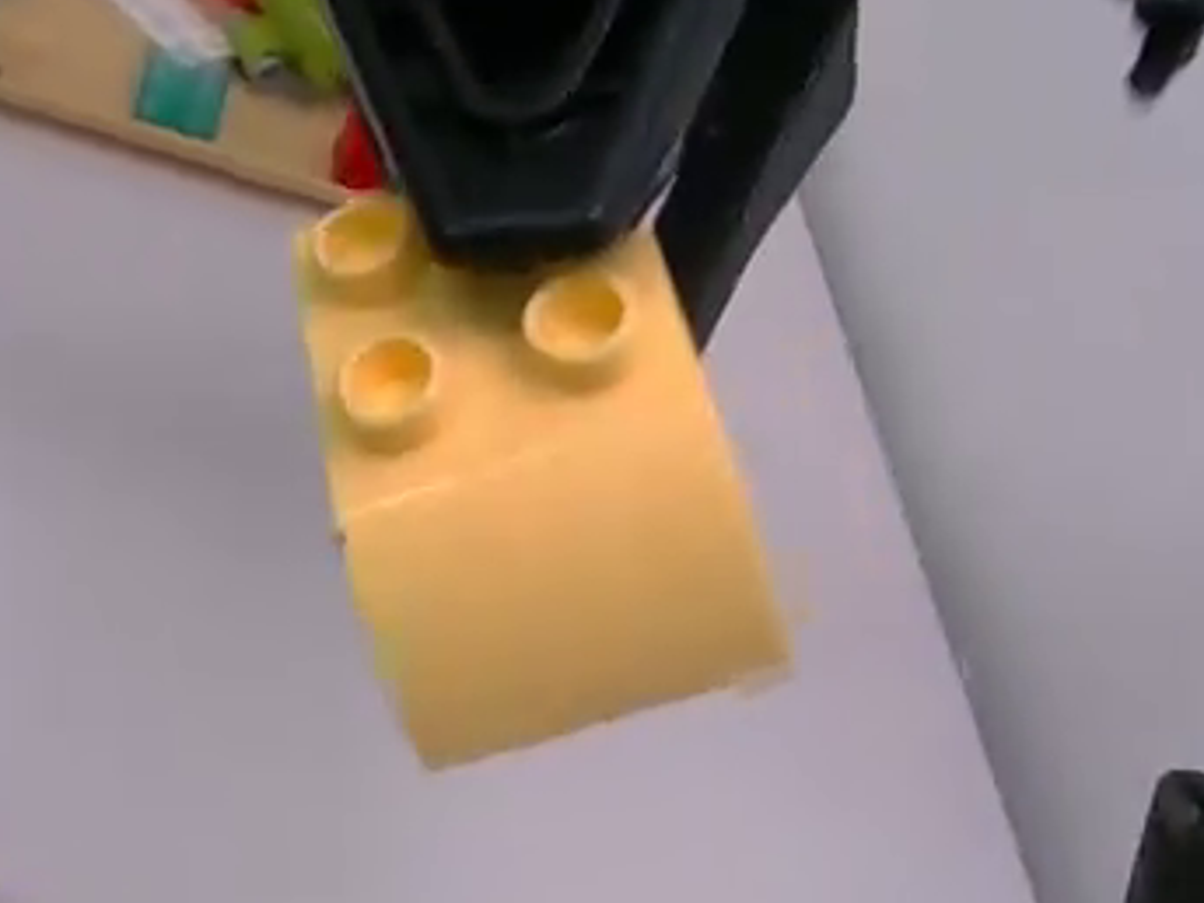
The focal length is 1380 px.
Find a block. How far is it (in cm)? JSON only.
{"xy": [554, 561], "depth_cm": 10.5}
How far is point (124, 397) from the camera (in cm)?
45.0
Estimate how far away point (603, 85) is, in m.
0.117
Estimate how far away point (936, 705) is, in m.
0.546
